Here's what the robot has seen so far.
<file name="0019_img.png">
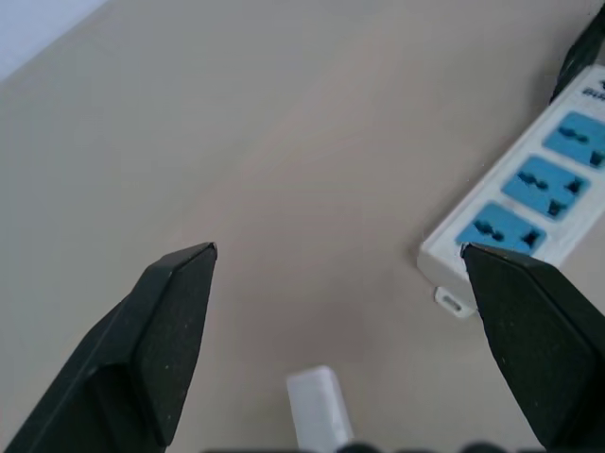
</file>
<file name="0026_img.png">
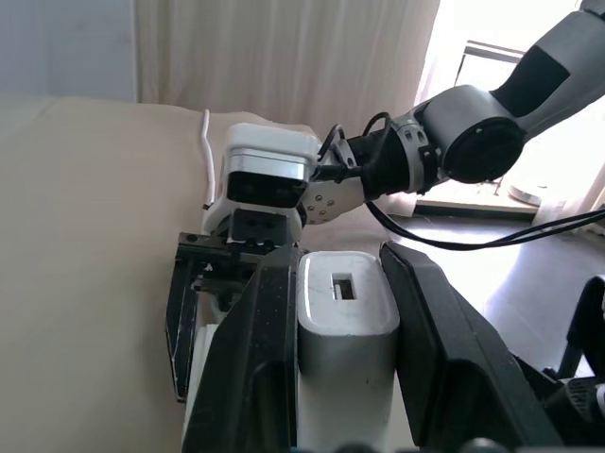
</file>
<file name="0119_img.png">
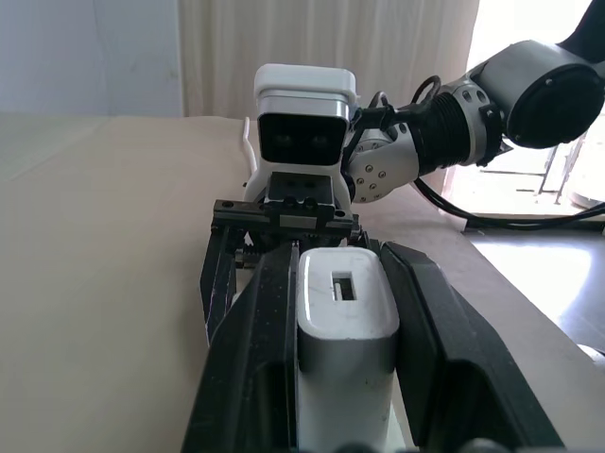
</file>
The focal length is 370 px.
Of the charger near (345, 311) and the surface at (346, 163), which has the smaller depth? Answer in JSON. {"answer": "charger near (345, 311)"}
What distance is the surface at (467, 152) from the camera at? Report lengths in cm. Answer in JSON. {"answer_cm": 28.7}
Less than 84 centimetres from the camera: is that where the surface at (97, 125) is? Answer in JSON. {"answer": true}
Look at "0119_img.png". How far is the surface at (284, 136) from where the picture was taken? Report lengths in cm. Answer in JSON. {"answer_cm": 18.8}
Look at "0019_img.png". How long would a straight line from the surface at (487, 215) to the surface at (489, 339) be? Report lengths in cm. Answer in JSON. {"answer_cm": 15.5}
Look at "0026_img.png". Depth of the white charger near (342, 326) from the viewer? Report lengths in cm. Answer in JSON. {"answer_cm": 7.6}
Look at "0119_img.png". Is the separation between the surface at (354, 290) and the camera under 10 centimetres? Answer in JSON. {"answer": true}
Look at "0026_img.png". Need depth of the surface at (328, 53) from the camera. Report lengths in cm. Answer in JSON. {"answer_cm": 120.0}
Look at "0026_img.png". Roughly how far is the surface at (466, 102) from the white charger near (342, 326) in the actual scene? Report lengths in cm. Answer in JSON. {"answer_cm": 30.0}
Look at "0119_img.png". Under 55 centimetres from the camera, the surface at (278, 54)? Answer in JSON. {"answer": false}
